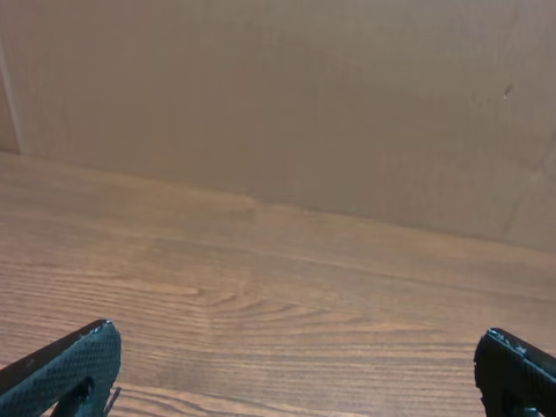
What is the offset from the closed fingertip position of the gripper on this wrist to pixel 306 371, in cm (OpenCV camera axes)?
(2.0, 10.6, 22.7)

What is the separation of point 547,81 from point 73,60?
65.9cm

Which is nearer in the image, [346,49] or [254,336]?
[254,336]

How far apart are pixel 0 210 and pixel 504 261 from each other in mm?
696

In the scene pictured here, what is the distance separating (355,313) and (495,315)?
0.594 feet

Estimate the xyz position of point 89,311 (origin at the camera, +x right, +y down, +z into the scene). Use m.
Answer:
(-0.169, 0.093, 0.349)

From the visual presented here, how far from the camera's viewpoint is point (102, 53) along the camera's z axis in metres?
0.527

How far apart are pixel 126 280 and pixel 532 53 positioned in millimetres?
578

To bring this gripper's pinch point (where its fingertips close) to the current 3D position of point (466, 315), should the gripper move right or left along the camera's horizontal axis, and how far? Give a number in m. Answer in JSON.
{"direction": "right", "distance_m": 0.215}

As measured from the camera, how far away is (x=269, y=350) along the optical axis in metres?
0.338

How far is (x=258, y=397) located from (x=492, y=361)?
24.4 cm

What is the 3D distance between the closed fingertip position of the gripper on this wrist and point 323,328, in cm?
29.4

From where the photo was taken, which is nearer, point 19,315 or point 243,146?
point 19,315

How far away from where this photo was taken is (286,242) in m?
0.510

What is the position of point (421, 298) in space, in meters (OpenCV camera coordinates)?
(0.172, 0.108, 0.442)

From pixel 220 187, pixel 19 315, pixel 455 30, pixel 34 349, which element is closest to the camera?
pixel 34 349

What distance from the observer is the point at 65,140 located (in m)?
0.598

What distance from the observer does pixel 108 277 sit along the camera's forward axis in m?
0.393

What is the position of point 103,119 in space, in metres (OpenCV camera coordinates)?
(-0.259, -0.132, 0.575)

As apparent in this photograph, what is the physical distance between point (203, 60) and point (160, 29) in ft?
0.214

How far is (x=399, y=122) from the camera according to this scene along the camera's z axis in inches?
21.25

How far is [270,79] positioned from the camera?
0.524 metres

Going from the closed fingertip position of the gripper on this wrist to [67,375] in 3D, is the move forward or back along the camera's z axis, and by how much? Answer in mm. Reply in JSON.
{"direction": "back", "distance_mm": 18}

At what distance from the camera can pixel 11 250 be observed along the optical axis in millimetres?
408

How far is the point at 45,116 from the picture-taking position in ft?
1.908

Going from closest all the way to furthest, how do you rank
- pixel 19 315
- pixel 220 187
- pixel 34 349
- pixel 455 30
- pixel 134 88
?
pixel 34 349 < pixel 19 315 < pixel 455 30 < pixel 134 88 < pixel 220 187

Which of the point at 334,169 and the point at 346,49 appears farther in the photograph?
the point at 334,169
